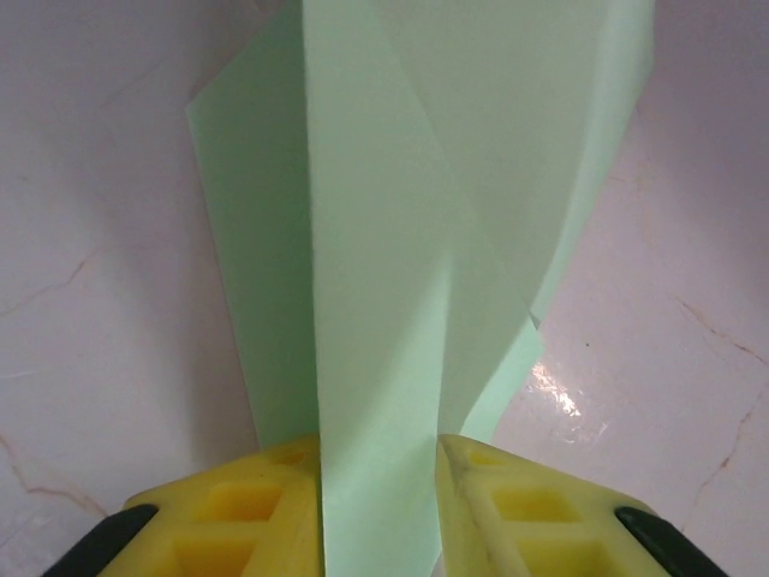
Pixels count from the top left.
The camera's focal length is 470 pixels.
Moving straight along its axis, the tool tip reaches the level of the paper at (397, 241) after 1.3 inches.
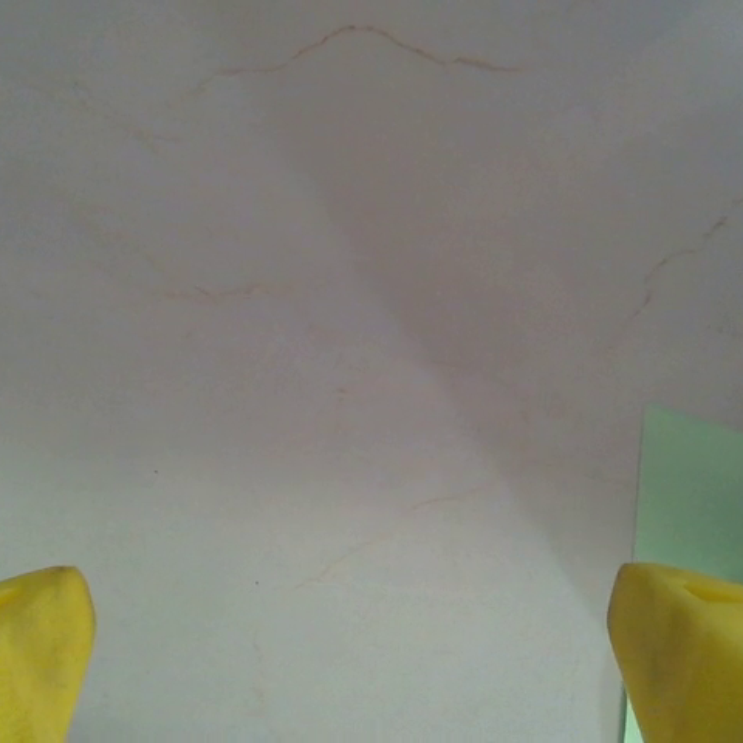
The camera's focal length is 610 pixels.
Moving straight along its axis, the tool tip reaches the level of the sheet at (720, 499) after 5.4 inches.
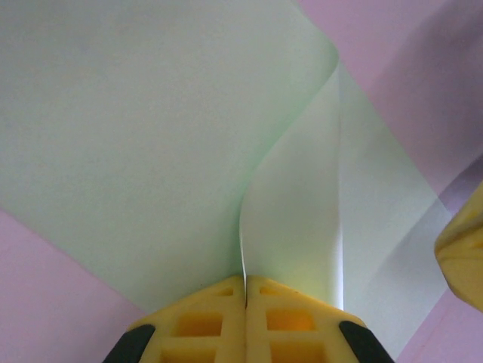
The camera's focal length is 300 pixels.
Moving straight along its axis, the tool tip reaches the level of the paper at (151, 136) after 0.4 inches.
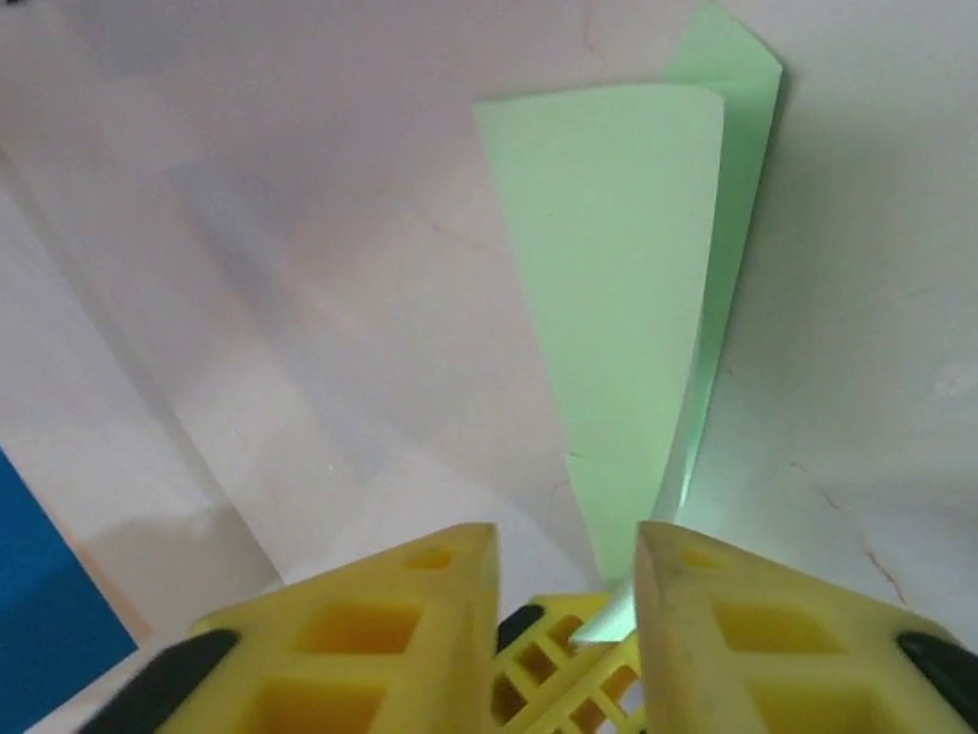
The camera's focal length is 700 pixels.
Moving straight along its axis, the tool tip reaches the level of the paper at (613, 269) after 3.1 inches.
